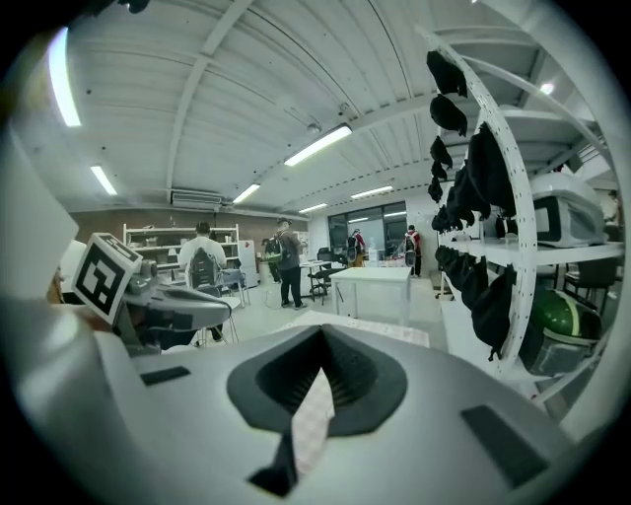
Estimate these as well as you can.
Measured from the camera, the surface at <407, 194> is 14.4 feet away.
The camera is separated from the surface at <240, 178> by 9.4 feet.
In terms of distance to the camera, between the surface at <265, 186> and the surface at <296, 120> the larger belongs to the surface at <265, 186>.
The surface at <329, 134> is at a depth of 5.2 feet.
